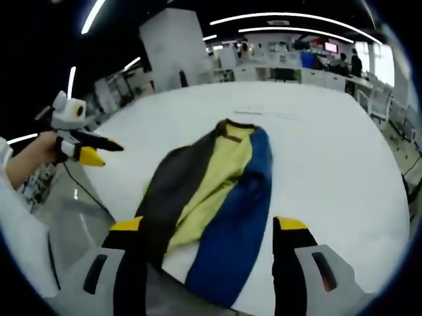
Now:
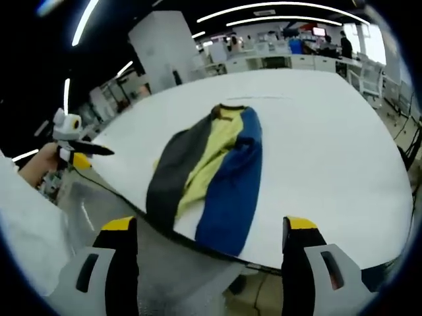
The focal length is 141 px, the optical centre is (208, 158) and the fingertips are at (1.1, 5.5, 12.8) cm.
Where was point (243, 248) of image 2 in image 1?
[237, 299]
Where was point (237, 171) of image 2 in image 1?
[241, 212]
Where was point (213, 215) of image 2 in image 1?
[208, 262]
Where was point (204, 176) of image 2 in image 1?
[201, 214]
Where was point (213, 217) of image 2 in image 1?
[208, 264]
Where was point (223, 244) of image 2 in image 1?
[215, 294]
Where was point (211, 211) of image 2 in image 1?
[206, 256]
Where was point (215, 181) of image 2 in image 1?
[214, 222]
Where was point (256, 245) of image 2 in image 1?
[251, 294]
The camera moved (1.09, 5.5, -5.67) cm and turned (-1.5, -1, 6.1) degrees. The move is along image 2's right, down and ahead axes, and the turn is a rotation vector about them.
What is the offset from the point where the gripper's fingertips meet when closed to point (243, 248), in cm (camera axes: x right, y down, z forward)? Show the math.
Match in image 1: (237, 299)
Lens distortion: too large to triangulate
Depth by eye ≈ 18.4 cm
Right of the camera ≈ 5.6 cm
Down from the camera ≈ 14.4 cm
Offset = (right, down, depth) - fingertips = (5.6, 14.4, 18.4) - (1.1, 5.5, 12.8) = (4.5, 8.9, 5.6) cm
Between the fingers? no
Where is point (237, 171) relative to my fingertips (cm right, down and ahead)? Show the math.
Match in image 1: (241, 212)
Lens distortion: too large to triangulate
Depth by eye ≈ 28.6 cm
Right of the camera ≈ 6.0 cm
Down from the camera ≈ 2.8 cm
Offset = (right, down, depth) - fingertips = (6.0, 2.8, 28.6) - (1.1, 5.5, 12.8) = (4.9, -2.7, 15.8) cm
Between the fingers? no
